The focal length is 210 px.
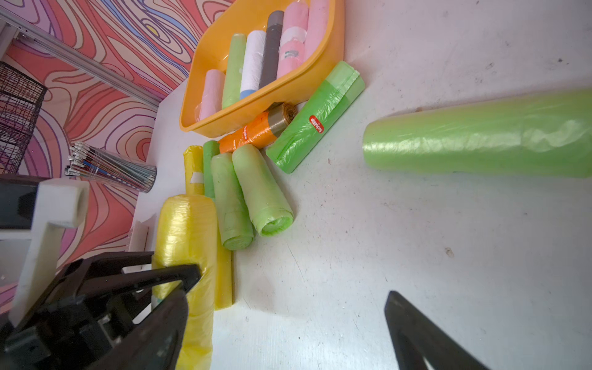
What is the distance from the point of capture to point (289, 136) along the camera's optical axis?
277mm

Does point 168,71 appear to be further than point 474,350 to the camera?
Yes

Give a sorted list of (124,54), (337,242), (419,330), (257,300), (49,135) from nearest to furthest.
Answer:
(419,330), (337,242), (257,300), (49,135), (124,54)

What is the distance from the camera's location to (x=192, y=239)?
200 mm

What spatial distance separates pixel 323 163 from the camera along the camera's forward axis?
0.934 feet

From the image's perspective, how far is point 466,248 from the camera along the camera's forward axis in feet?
0.582

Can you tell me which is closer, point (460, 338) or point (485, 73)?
point (460, 338)

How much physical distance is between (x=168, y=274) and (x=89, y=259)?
7.5cm

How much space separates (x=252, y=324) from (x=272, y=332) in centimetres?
3.6

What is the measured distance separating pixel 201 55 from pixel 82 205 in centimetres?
45.3

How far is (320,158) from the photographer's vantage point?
289 millimetres

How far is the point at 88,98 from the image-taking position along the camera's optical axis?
2.220ft

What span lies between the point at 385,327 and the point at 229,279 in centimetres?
22.2

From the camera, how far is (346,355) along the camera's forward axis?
212 millimetres

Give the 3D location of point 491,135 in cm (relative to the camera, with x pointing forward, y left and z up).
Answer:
(15.2, -15.1, 3.4)

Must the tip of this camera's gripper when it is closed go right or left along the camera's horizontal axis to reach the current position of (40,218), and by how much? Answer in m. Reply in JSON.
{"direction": "left", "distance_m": 0.176}

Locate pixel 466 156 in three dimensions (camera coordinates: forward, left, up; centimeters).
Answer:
(16.3, -14.2, 2.1)

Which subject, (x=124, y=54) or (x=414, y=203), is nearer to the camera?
(x=414, y=203)

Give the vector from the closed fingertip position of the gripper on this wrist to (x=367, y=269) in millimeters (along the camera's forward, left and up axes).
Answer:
(124, -86, -33)

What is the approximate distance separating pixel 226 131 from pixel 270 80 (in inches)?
5.52

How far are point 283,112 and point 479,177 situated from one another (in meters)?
0.228

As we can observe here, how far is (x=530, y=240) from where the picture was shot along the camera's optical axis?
0.515 feet

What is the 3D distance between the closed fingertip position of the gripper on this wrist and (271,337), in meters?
0.219

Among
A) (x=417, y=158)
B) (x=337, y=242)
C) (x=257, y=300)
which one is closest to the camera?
(x=417, y=158)

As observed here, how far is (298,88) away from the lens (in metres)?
0.289

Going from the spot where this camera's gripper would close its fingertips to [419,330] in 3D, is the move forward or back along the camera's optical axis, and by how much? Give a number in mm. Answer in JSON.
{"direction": "back", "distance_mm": 22}

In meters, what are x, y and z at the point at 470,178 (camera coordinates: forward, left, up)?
(0.187, -0.167, 0.006)
